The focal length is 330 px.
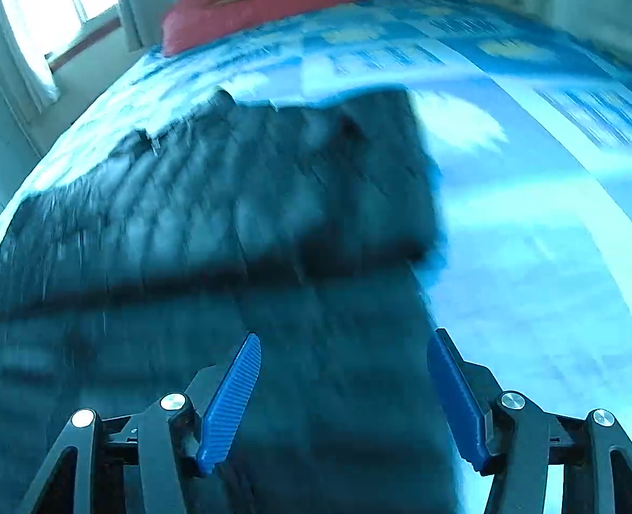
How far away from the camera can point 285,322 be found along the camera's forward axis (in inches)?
7.17

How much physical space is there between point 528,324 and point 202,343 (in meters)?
0.190

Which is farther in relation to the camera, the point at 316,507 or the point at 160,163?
the point at 160,163

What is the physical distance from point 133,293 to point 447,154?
0.913ft

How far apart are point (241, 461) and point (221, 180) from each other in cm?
21.4

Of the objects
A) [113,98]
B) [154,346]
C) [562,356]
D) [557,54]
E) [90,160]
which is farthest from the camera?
[113,98]

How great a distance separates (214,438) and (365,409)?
0.092 m

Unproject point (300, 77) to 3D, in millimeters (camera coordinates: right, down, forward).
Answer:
(-28, -269, 443)

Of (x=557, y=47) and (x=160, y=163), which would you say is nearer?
(x=160, y=163)

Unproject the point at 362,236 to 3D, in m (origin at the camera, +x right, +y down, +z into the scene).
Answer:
(0.027, -0.012, 0.188)

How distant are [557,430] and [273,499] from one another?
4.89 inches

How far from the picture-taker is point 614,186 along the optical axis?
0.187 metres

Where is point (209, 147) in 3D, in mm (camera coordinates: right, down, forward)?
(-115, -114, 322)

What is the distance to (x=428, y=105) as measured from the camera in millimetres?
318

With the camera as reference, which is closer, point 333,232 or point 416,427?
point 416,427

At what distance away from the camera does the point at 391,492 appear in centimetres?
11.5

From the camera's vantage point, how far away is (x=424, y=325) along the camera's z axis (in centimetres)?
15.8

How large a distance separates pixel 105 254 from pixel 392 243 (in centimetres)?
22.4

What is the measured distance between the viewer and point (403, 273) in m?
0.178

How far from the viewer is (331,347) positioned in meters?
0.166

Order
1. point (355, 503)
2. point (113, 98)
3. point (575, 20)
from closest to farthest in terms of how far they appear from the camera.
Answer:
point (355, 503) < point (575, 20) < point (113, 98)

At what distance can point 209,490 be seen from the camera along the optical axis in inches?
4.94

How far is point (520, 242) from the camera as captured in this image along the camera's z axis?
0.188 metres
